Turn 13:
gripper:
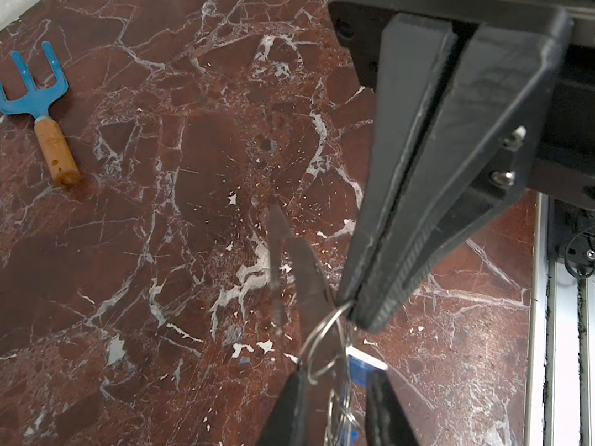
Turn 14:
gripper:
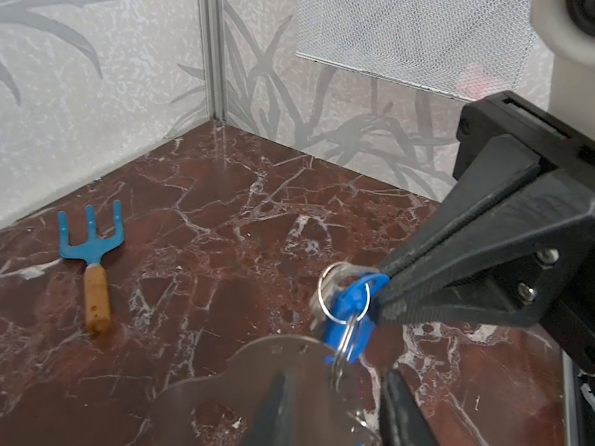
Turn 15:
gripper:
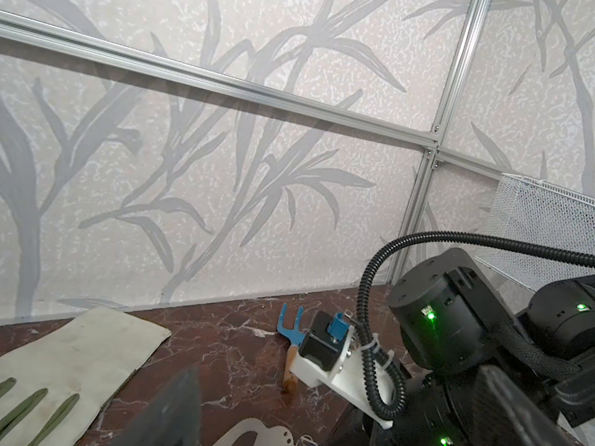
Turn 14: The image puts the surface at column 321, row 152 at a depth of 803 millimeters.
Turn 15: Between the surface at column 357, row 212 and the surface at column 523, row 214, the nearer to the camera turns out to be the surface at column 523, row 214.
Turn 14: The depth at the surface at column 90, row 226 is 550 millimeters.
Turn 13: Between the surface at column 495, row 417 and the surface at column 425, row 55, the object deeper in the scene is the surface at column 495, row 417.
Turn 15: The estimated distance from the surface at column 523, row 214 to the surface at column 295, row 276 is 515 millimeters.
